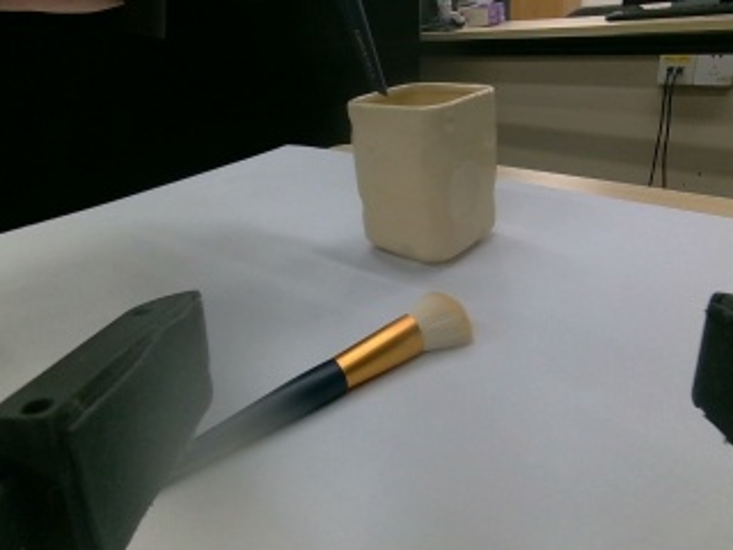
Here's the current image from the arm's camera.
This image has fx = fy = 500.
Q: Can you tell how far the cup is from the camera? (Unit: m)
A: It's about 0.311 m away.
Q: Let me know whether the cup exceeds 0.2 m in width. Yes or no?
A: No
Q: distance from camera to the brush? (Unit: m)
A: About 0.243 m.
